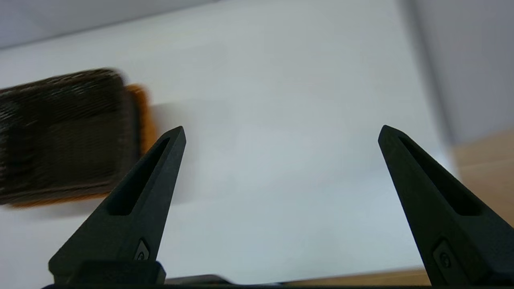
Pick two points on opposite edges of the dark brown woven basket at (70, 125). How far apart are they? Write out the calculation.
Real size: about 22.6 cm
Opposite edges: (59, 76), (73, 195)
Size in pixels = sqrt((73 - 59)^2 + (195 - 76)^2) = 120 px
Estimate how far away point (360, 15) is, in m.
0.59
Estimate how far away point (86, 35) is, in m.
0.68
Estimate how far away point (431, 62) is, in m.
0.48
